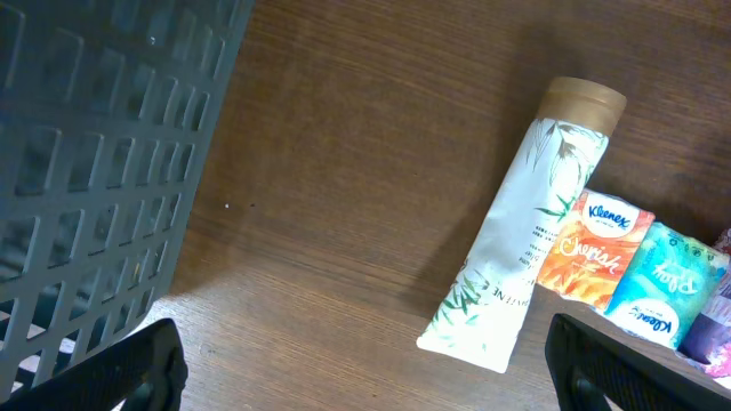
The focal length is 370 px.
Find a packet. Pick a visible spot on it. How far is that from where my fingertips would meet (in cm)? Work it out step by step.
Where the fingertips would meet: pixel (363, 337), depth: about 9.5 cm
Packet: pixel (608, 224), depth: about 25.3 cm
Ahead = object depth - fingertip depth = 25.3 - 9.5 = 15.8 cm
Right of the fingertips: about 16.7 cm
Down from the fingertips: about -2.1 cm
Distance = sqrt(ahead^2 + right^2 + down^2) = sqrt(15.8^2 + 16.7^2 + (-2.1)^2) = 23.1 cm
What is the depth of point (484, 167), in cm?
28.5
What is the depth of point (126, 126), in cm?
18.1
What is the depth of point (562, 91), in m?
0.234
